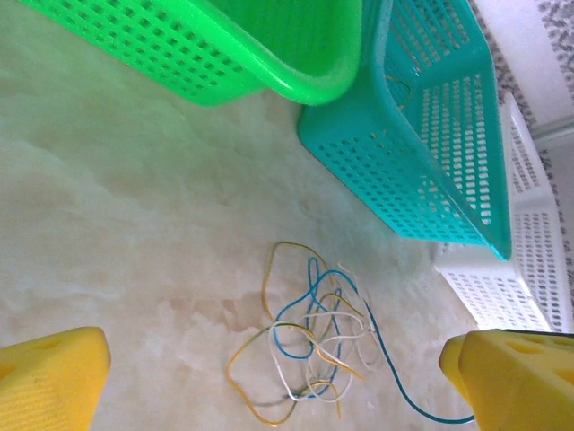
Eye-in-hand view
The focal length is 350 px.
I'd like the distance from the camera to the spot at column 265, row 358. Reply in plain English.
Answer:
I'd say 242 millimeters.
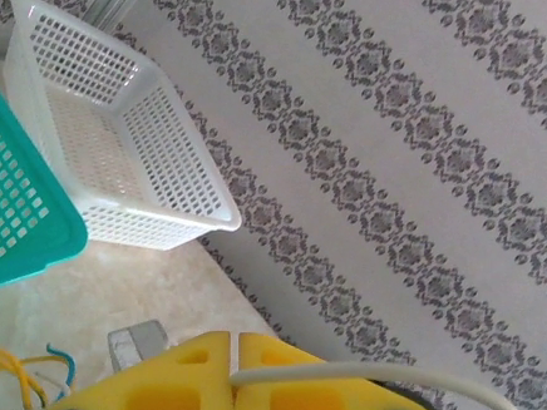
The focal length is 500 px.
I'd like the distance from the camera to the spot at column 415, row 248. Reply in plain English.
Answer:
I'd say 715 millimeters.
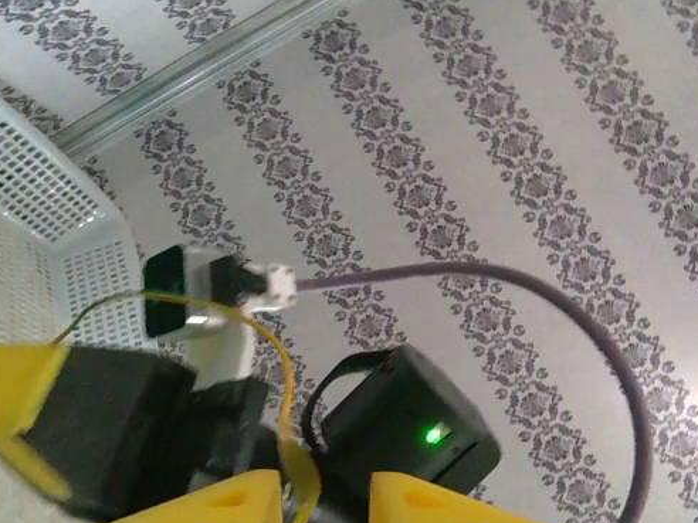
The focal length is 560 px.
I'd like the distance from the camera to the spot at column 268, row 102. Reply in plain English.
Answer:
I'd say 762 millimeters.
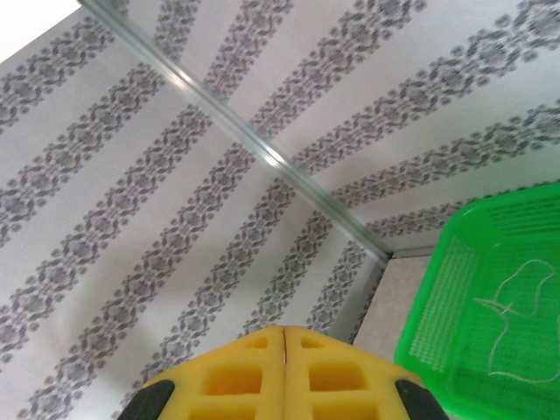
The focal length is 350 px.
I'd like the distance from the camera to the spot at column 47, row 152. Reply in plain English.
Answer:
I'd say 653 millimeters.
